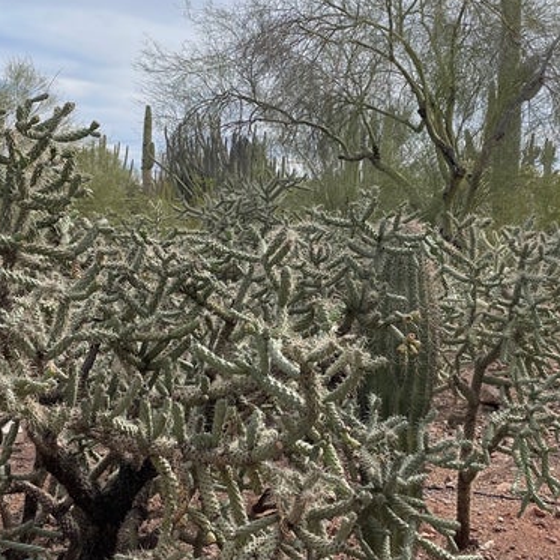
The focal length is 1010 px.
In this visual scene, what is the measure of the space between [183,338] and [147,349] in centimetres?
10

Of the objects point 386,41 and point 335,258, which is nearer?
point 335,258

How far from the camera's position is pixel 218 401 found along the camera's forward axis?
90.2 inches

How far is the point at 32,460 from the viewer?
4377 mm

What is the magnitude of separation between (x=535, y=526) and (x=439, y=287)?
1.08 m

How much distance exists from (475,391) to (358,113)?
847 cm

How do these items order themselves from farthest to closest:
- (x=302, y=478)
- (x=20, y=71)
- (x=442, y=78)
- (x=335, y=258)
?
(x=20, y=71)
(x=442, y=78)
(x=335, y=258)
(x=302, y=478)

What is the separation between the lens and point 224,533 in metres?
2.22

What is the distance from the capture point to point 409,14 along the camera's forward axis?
11.4 meters

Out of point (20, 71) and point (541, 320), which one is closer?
point (541, 320)

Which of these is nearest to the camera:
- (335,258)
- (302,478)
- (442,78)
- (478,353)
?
(302,478)

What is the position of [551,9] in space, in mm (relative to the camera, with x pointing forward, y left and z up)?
(12151, -3321, 3306)

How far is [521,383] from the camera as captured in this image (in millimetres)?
3584

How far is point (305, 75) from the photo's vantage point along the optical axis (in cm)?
1172

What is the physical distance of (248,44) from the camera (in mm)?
12073

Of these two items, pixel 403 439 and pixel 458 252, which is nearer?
pixel 403 439

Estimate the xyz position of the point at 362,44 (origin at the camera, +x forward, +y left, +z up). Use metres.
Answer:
(11.38, -0.94, 2.67)

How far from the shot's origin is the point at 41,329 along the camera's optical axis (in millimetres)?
2350

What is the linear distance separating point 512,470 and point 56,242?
256 centimetres

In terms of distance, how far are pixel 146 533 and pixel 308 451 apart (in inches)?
54.4

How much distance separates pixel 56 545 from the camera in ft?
11.9

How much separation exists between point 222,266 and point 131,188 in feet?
42.3

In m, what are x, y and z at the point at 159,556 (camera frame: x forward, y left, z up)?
(2.20, 0.26, -0.60)
